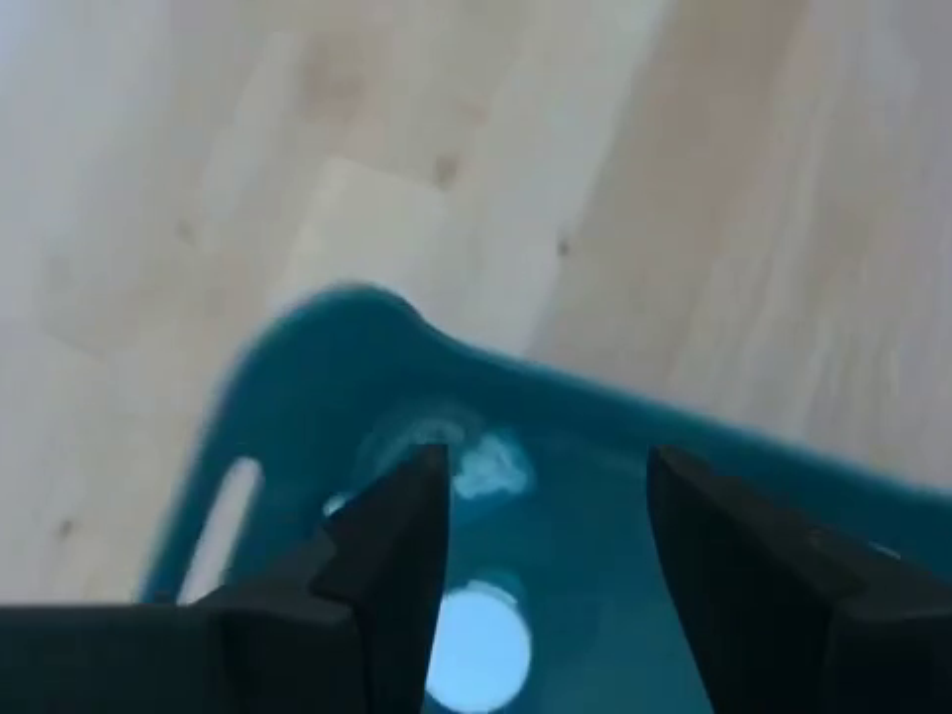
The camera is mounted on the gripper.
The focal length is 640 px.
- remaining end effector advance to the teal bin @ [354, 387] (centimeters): 7.0
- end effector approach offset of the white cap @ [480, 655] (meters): 0.015
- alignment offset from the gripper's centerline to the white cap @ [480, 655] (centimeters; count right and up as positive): -1.3, -5.4
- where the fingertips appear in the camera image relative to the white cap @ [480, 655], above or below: above
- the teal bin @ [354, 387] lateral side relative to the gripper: left
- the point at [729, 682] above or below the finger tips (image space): below
